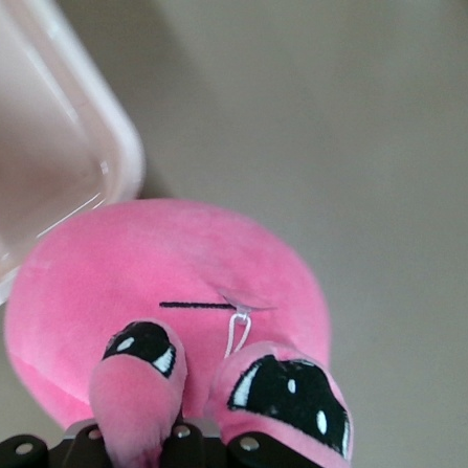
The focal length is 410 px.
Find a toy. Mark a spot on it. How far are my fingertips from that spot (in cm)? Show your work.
Where the fingertips would meet: at (148, 400), depth ≈ 16.4 cm
Toy: at (155, 309), depth ≈ 18.3 cm
Ahead = object depth − fingertip depth = 18.3 − 16.4 = 1.9 cm
Right of the fingertips ≈ 0.2 cm
Down from the fingertips ≈ -3.4 cm
Distance = √(ahead² + right² + down²) = √(1.9² + 0.2² + (-3.4)²) = 3.9 cm
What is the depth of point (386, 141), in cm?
46.7
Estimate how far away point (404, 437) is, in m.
0.519
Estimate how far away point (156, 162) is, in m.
0.446
